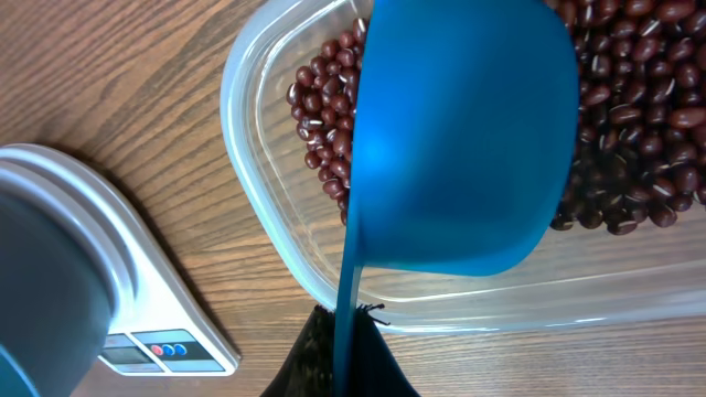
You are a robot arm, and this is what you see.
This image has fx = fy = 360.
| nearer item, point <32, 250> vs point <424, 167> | Point <424, 167> |
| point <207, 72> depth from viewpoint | 19 cm |
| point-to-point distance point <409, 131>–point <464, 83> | 2 cm |
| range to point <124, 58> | 20 cm |
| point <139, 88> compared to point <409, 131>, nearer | Point <409, 131> |
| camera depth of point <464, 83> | 10 cm |
